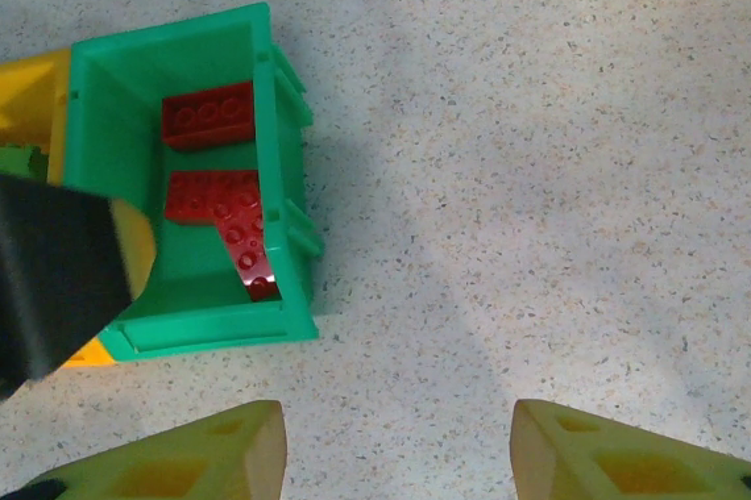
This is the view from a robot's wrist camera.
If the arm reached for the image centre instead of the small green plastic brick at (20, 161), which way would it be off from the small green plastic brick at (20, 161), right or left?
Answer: right
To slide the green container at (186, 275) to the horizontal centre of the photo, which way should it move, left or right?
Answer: right
